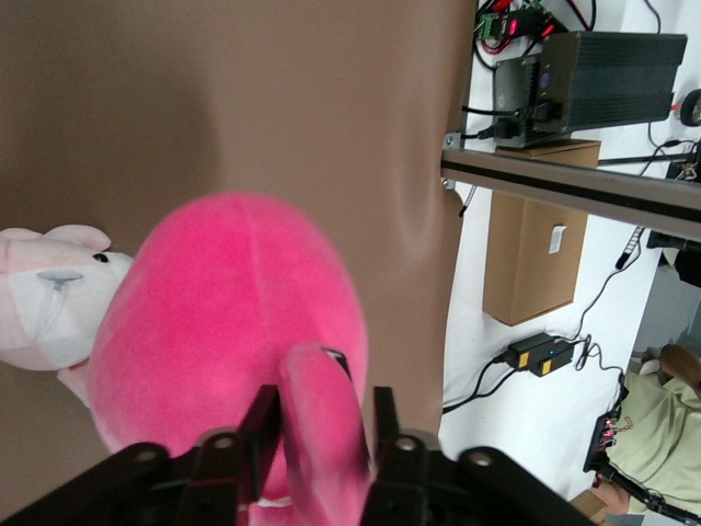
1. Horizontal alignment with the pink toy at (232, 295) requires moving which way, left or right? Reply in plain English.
Left, judging by the image.
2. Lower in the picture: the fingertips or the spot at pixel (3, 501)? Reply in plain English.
The spot at pixel (3, 501) is lower in the picture.
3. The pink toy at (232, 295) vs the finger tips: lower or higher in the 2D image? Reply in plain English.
The pink toy at (232, 295) is higher in the 2D image.
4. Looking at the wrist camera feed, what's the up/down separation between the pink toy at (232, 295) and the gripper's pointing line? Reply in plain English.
5 centimeters up in the tool frame.
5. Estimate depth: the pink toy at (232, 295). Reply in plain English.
Close to 19 centimeters.
